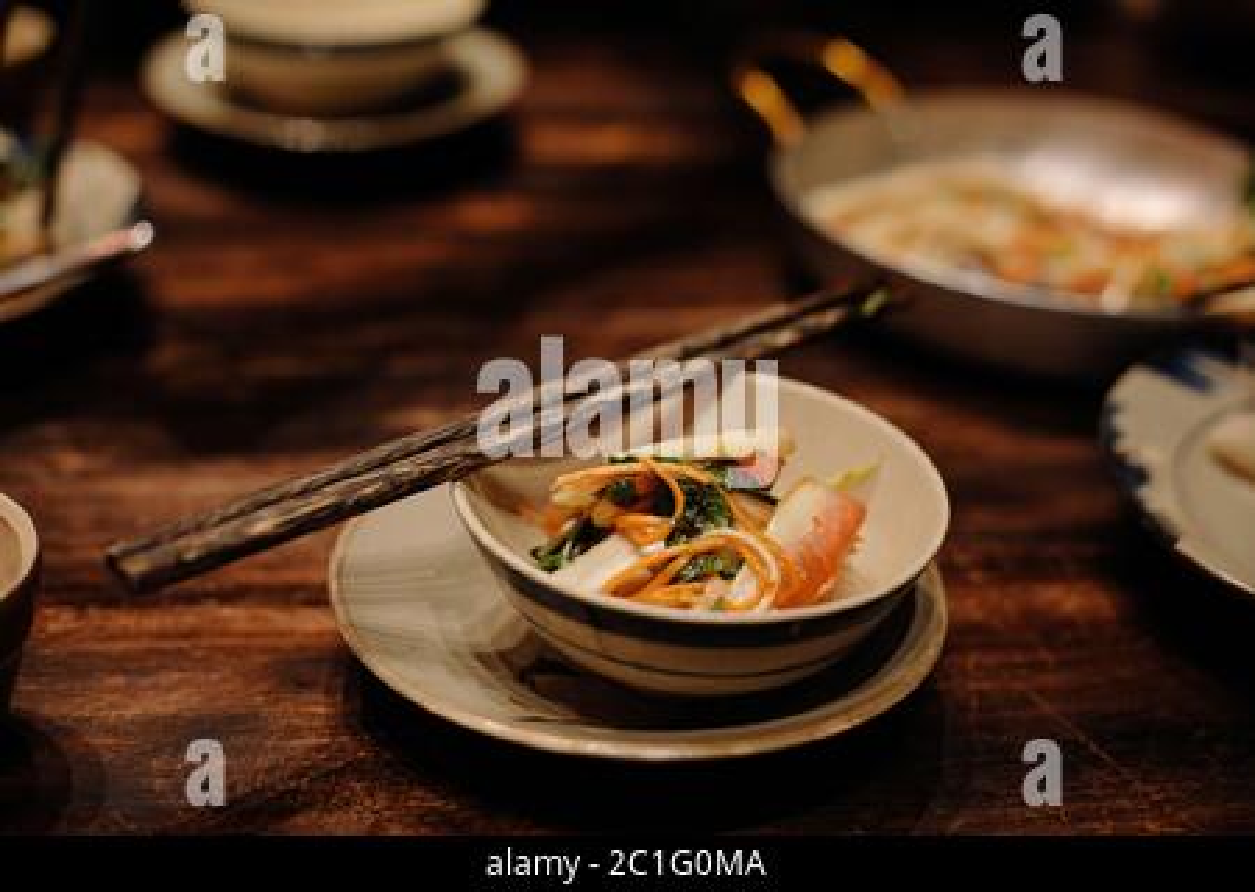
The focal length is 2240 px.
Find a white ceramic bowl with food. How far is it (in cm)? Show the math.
Pixel: (709, 631)
Endpoints: (514, 603), (944, 525)
Size in the image = √((944 - 514)² + (603 - 525)²) = 437 px
True size ≈ 10.5 cm
Distance from the camera = focal length · true size / size in the image = 2240 · 10.5 / 437 = 53.8 cm
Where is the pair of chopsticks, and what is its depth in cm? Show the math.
Pixel: (436, 452)
Endpoints: (112, 570), (882, 291)
Size in the image = √((882 - 112)² + (570 - 291)²) = 819 px
True size ≈ 19.9 cm
Distance from the camera = focal length · true size / size in the image = 2240 · 19.9 / 819 = 54.4 cm
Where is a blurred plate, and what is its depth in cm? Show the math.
Pixel: (553, 701)
Endpoints: (336, 611), (899, 701)
Size in the image = √((899 - 336)² + (701 - 611)²) = 570 px
True size ≈ 14.4 cm
Distance from the camera = focal length · true size / size in the image = 2240 · 14.4 / 570 = 56.6 cm
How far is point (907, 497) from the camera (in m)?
0.588
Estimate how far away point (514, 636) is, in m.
0.579
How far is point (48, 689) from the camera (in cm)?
58.1
